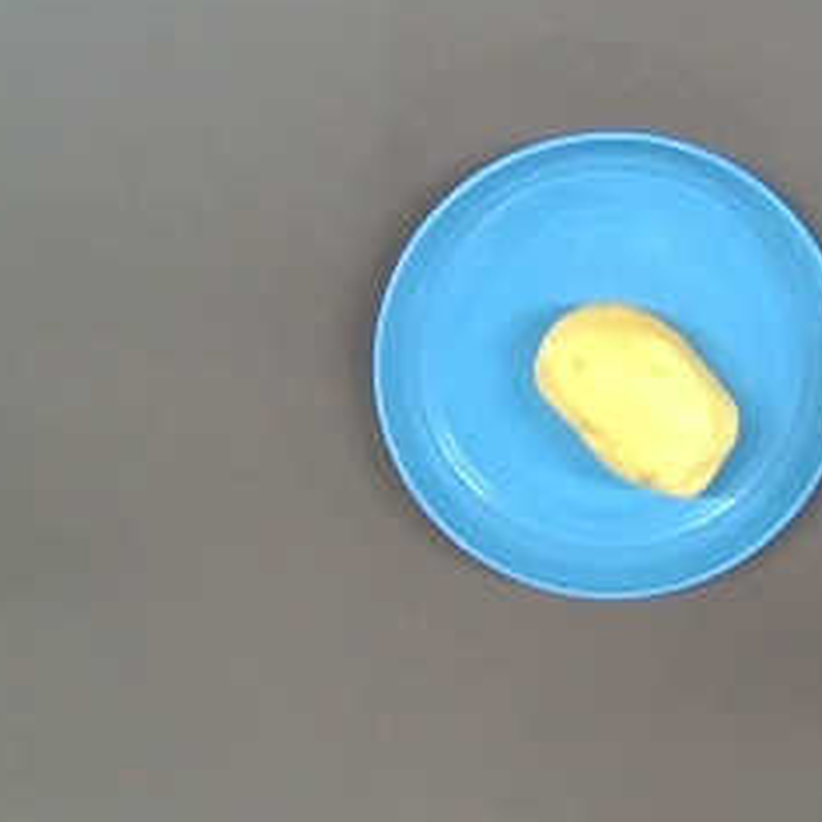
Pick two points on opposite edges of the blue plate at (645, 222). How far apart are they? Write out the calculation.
Physical size ≈ 19.6 cm
Edges: (612, 134), (612, 596)
Size in the image = 596 − 134 = 462 px
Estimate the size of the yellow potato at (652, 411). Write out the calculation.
Physical size ≈ 8.7 cm
Edges: (561, 320), (714, 473)
Size in the image = √((714 − 561)² + (473 − 320)²) = 216 px
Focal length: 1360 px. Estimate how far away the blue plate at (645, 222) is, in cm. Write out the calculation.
Depth = focal length × physical size ÷ size in the image = 1360 × 19.6 ÷ 462 = 57.7 cm
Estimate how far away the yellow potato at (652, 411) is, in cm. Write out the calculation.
Depth = focal length × physical size ÷ size in the image = 1360 × 8.7 ÷ 216 = 54.8 cm
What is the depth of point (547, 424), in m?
0.585
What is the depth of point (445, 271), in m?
0.564
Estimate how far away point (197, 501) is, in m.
0.598
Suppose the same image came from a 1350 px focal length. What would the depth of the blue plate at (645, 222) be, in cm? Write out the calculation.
Depth = focal length × physical size ÷ size in the image = 1350 × 19.6 ÷ 462 = 57.3 cm
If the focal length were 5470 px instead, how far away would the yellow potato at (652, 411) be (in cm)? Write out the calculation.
Depth = focal length × physical size ÷ size in the image = 5470 × 8.7 ÷ 216 = 220.3 cm
